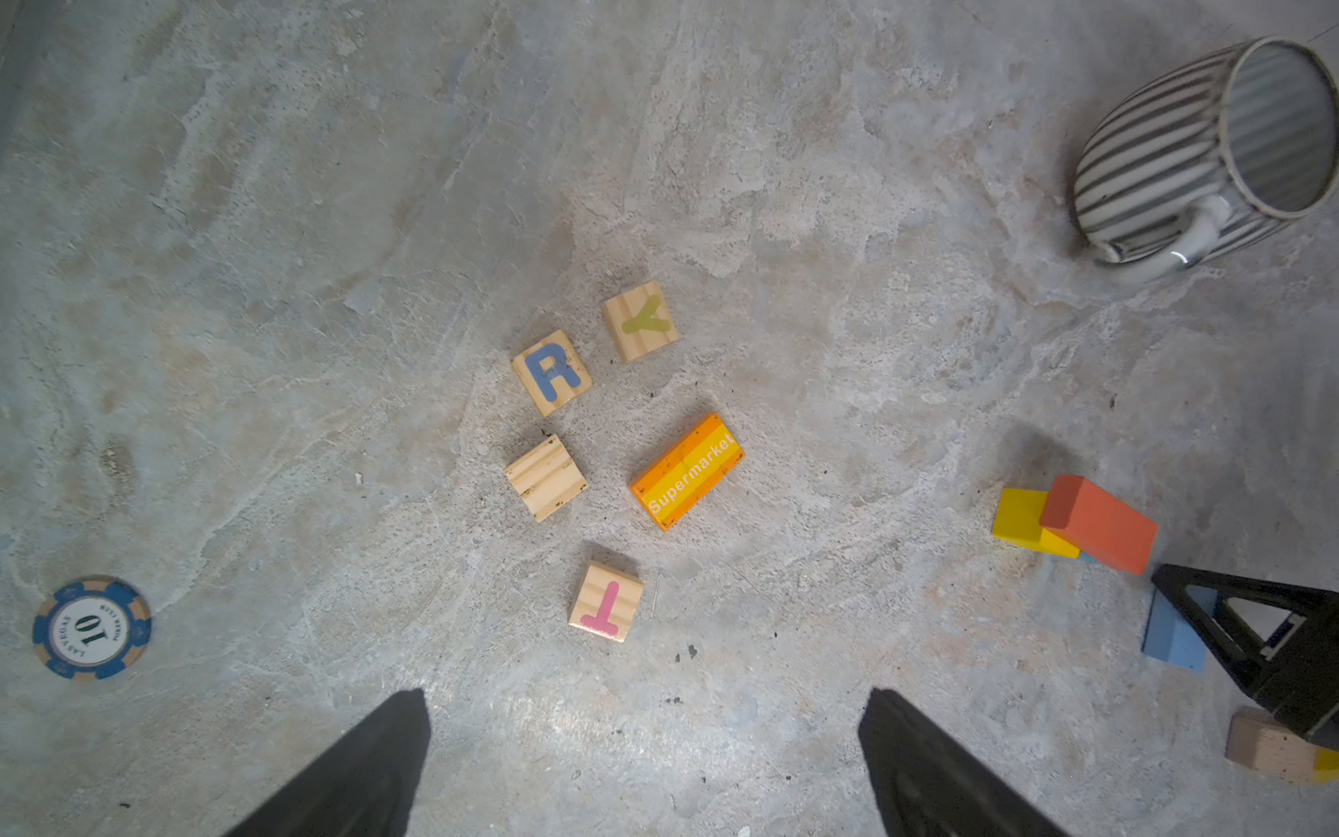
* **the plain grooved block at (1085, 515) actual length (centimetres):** 6.5
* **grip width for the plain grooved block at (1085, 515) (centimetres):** 3.3
